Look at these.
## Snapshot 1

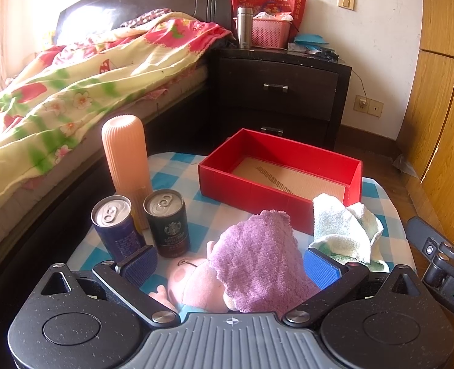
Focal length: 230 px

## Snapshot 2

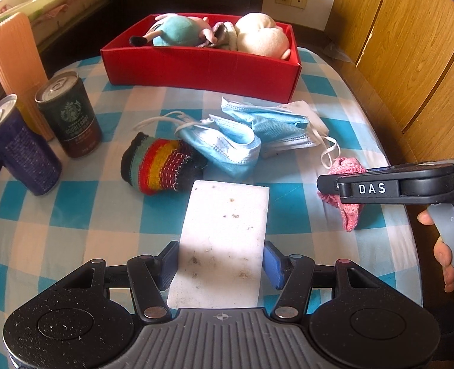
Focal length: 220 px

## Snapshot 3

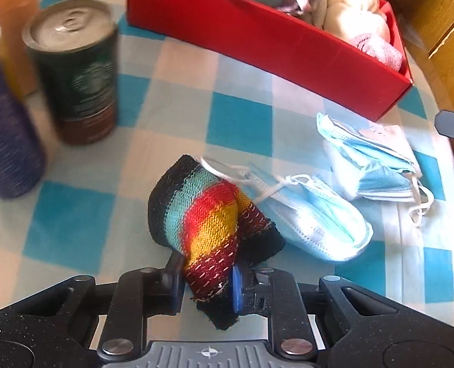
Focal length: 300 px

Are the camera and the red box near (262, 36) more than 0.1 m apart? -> Yes.
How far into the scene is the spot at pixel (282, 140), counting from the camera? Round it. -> The spot at pixel (282, 140) lies at roughly 0.25 m from the camera.
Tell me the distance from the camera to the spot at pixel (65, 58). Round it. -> The distance between the lens and the spot at pixel (65, 58) is 0.13 m.
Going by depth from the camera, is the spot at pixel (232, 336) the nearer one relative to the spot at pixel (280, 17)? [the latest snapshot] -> Yes.
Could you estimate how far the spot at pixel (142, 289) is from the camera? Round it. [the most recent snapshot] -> The spot at pixel (142, 289) appears at a camera distance of 0.09 m.
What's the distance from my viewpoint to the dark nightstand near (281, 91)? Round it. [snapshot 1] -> The z-distance from the camera to the dark nightstand near (281, 91) is 0.78 m.
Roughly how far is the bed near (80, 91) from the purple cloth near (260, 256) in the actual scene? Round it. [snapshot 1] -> The purple cloth near (260, 256) lies at a distance from the bed near (80, 91) of about 0.47 m.
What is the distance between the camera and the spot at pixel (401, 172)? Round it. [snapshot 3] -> The range from the camera to the spot at pixel (401, 172) is 0.21 m.
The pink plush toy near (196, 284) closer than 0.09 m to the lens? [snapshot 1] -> No.
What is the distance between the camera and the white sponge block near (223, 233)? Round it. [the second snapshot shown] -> The range from the camera to the white sponge block near (223, 233) is 0.14 m.
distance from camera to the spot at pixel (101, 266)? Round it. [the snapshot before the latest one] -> Along the camera's viewing axis, the spot at pixel (101, 266) is 0.08 m out.
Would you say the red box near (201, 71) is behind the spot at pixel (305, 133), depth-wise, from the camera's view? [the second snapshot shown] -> Yes.
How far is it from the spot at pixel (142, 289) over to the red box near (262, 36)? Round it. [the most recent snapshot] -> The straight-line distance between the spot at pixel (142, 289) and the red box near (262, 36) is 0.23 m.
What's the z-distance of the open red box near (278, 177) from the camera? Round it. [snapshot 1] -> Measured from the camera, the open red box near (278, 177) is 0.47 m away.
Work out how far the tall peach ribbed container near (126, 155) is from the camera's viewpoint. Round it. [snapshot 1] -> The tall peach ribbed container near (126, 155) sits 0.27 m from the camera.
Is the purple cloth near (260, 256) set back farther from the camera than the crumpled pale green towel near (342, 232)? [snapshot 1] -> No.
